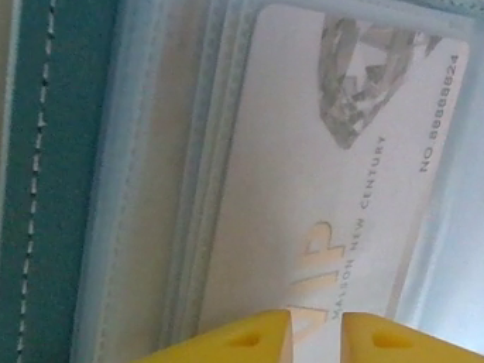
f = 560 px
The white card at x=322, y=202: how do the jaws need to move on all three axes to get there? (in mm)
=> right 1mm, up 20mm, forward 11mm
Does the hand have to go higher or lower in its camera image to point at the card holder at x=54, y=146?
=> up
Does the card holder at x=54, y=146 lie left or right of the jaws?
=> left
